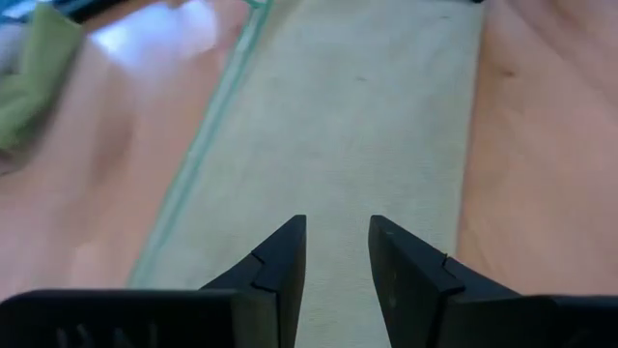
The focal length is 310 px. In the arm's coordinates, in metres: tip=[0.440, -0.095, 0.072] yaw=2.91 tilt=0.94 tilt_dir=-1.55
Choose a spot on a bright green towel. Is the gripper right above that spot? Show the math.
Bright green towel: pixel (31, 86)
Spot straight below the gripper: (375, 280)
Offset right in the image ≈ -0.344 m
Offset up in the image ≈ 0.220 m
Image right, in the arm's axes = (cos(yaw), sin(yaw)) = (cos(2.91), sin(2.91)) = (-0.973, 0.230)
Image up, in the arm's axes = (-sin(yaw), cos(yaw)) = (-0.230, -0.973)
Move = offset right × image right + offset up × image up = -0.344 × (-0.973, 0.230) + 0.220 × (-0.230, -0.973) = (0.284, -0.293) m
Target = tip + move = (0.440, -0.095) + (0.284, -0.293) = (0.724, -0.388) m
Distance to move = √(0.284² + (-0.293)²) = 0.408 m
Lined up (within 0.02 m)? 0.408 ≥ 0.02, so no
